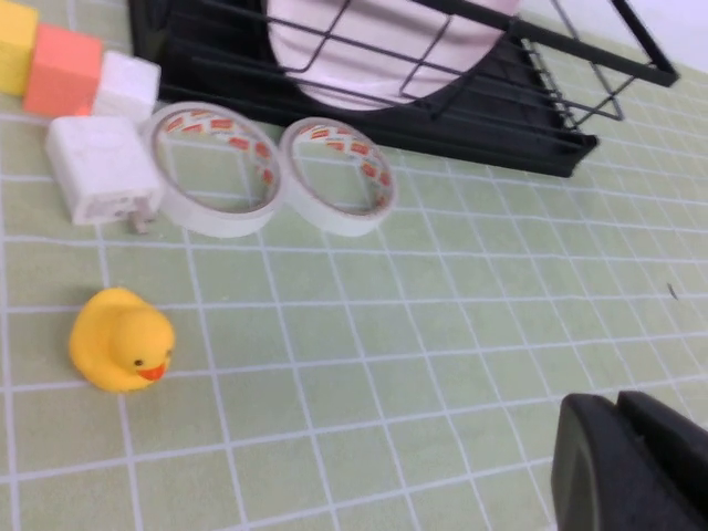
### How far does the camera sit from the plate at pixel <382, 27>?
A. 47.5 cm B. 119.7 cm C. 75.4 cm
A.

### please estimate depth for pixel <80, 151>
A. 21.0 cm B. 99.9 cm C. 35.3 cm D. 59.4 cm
C.

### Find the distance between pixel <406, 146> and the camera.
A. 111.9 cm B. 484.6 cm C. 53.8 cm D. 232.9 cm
C.

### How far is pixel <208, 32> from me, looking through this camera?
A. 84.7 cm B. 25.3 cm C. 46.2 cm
C.

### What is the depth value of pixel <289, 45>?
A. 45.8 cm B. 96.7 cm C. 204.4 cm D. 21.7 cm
A.

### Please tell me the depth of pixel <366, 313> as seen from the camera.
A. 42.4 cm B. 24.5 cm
A.

